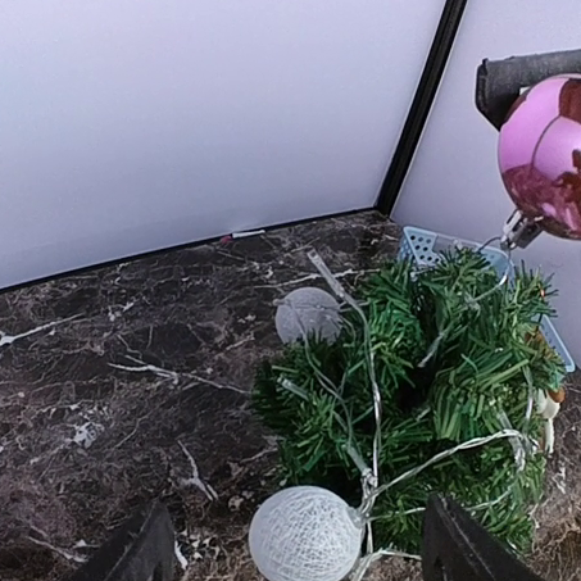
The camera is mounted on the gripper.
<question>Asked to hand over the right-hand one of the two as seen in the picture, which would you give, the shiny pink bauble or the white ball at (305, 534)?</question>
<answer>the shiny pink bauble</answer>
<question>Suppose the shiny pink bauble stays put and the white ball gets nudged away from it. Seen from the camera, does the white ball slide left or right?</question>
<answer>left</answer>
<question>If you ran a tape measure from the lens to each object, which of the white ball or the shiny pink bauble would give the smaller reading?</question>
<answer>the shiny pink bauble</answer>
